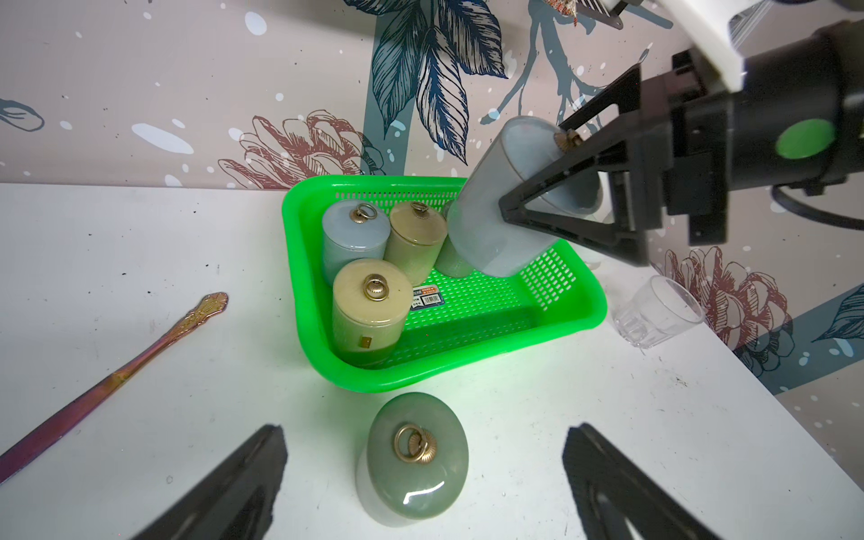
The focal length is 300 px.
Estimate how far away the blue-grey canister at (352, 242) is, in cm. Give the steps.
Actual span ~ 7.0 cm
Edge pixels: (323, 242), (386, 242)
Apparent span = 386 - 323 = 63 px
Depth = focal length * actual span / apparent span = 300 * 7.0 / 63 = 33.3 cm
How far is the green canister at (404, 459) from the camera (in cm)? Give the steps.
Actual span ~ 7.6 cm
Edge pixels: (366, 445), (464, 481)
Apparent span = sqrt((464 - 366)**2 + (481 - 445)**2) = 104 px
Depth = focal length * actual span / apparent span = 300 * 7.6 / 104 = 21.9 cm
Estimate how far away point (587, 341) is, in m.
0.471
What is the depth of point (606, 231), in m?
0.155
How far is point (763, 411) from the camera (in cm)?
48.2
